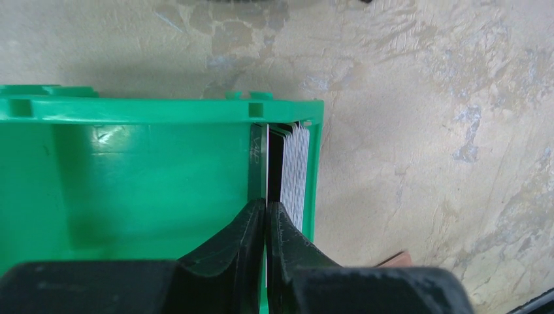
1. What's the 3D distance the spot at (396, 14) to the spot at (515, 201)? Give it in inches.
Around 10.0 inches.
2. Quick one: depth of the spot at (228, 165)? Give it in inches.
Roughly 8.0 inches from the viewpoint.
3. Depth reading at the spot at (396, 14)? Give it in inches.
It's 8.6 inches away.
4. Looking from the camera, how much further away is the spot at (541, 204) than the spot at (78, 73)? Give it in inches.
The spot at (541, 204) is farther by 6.1 inches.
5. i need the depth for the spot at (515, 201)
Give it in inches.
12.3 inches.
